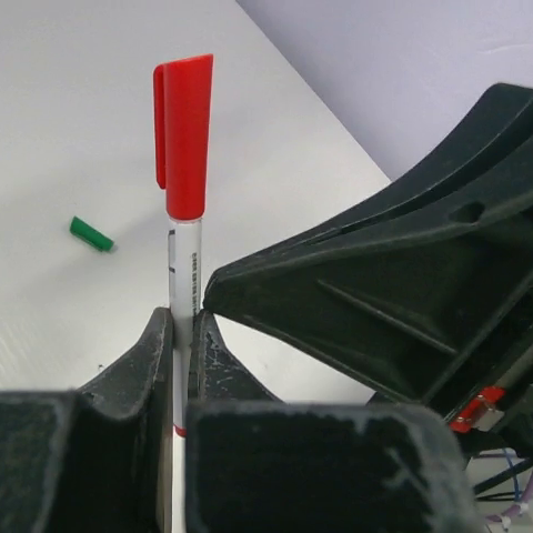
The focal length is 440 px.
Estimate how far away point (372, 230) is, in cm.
12.9
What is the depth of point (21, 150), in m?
0.40
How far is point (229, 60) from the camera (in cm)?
63.1
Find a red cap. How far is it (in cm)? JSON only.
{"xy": [182, 82], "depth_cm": 9.8}
